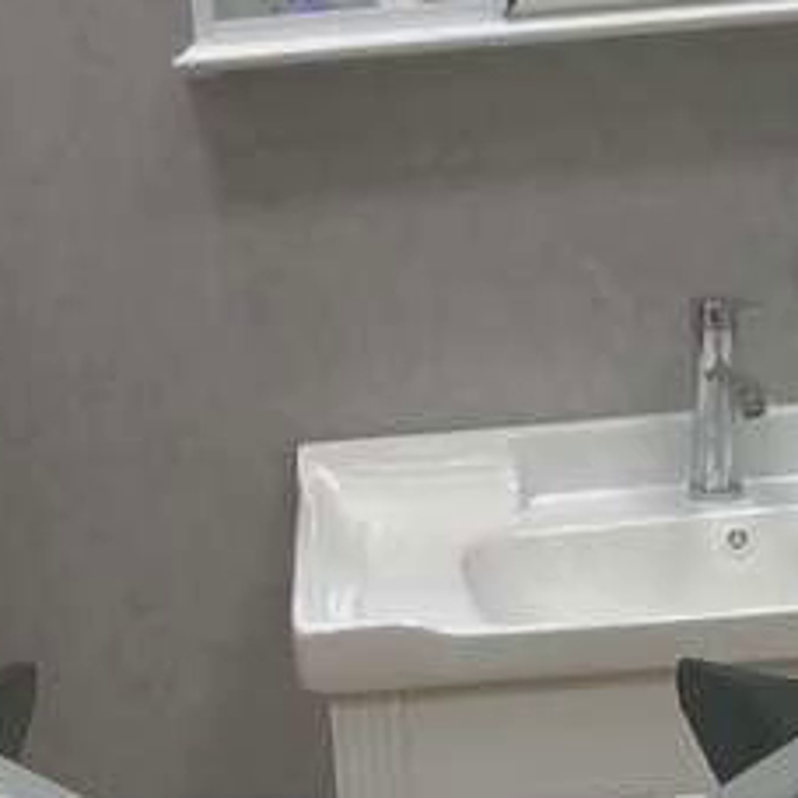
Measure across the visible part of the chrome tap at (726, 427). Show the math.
Physical size ≈ 19.1 cm
Opposite edges: (724, 499), (731, 300)
Size in the image = √((731 - 724)² + (499 - 300)²) = 199 px
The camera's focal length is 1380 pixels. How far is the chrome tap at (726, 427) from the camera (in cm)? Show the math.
Depth = focal length · physical size / size in the image = 1380 · 19.1 / 199 = 132.5 cm
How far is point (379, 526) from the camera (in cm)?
129.7
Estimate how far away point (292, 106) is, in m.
1.33
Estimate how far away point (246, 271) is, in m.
1.35
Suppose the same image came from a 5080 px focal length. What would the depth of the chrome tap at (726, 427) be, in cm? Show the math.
Depth = focal length · physical size / size in the image = 5080 · 19.1 / 199 = 487.6 cm
